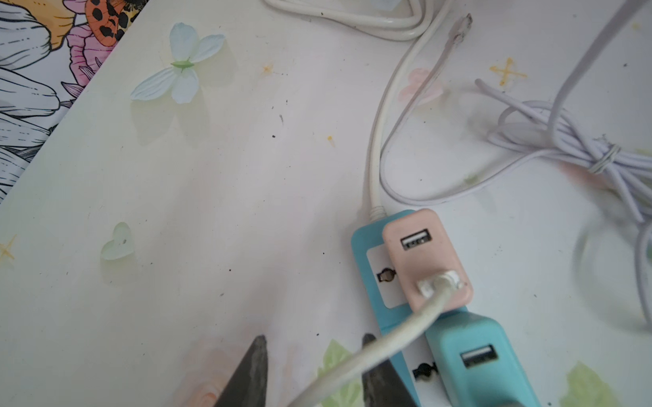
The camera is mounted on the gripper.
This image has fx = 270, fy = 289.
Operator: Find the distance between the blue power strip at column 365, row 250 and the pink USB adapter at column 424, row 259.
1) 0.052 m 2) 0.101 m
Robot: 1
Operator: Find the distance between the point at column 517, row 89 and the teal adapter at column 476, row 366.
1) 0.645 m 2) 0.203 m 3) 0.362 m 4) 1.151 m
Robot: 2
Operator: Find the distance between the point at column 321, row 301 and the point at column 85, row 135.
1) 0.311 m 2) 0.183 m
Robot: 1
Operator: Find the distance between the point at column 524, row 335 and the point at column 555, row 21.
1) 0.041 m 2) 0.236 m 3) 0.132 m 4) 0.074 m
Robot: 2
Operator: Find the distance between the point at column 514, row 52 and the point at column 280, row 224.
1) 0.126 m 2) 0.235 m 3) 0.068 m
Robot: 2
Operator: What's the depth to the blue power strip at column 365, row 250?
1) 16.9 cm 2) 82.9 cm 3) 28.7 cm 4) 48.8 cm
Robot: 1
